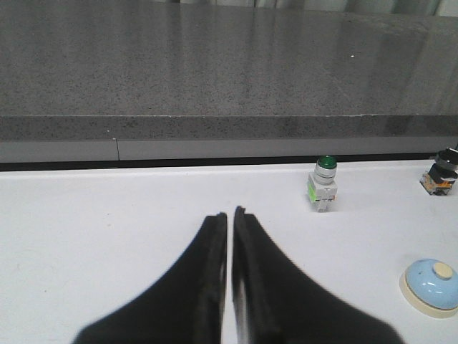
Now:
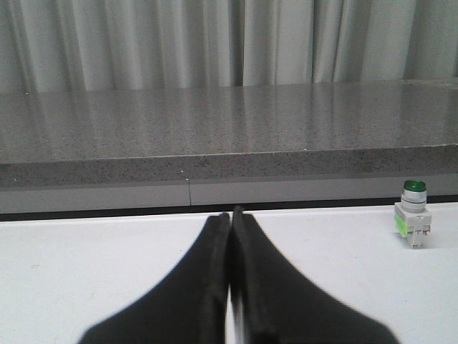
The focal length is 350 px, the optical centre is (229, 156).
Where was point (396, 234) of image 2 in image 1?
[307, 196]
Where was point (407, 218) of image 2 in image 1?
[316, 189]
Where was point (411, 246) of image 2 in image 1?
[317, 209]
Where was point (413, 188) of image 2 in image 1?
[326, 165]
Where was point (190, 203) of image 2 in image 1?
[116, 158]
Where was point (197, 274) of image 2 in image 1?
on the gripper
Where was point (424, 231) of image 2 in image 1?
[329, 199]
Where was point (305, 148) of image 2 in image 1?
[235, 112]
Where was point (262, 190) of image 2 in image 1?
[191, 149]
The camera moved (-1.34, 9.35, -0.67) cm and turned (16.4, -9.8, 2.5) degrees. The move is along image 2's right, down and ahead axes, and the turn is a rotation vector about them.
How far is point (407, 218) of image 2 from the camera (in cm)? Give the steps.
Match in image 1: (316, 189)
Lens distortion: small
With the camera's turn undone = (316, 189) rotated by (-16.4, 9.8, -2.5) degrees = (397, 296)
Parallax in y = 296 - 218 = 78 px
Pixels from centre = 296 - 156 = 140 px
Depth = (focal length * move down - pixels from centre * move ahead) / parallax = (350 * 9.35 - 140 * (-0.67)) / 78 = (3272.5 - (-93.8)) / 78 = 3366.3 / 78 = 43.2 cm
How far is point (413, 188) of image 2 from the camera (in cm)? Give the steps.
Match in image 1: (326, 165)
Lens distortion: small
With the camera's turn undone = (326, 165) rotated by (-16.4, 9.8, -2.5) degrees = (404, 267)
Parallax in y = 267 - 188 = 79 px
Pixels from centre = 267 - 156 = 111 px
Depth = (focal length * move down - pixels from centre * move ahead) / parallax = (350 * 9.35 - 111 * (-0.67)) / 79 = (3272.5 - (-74.37)) / 79 = 3346.87 / 79 = 42.4 cm
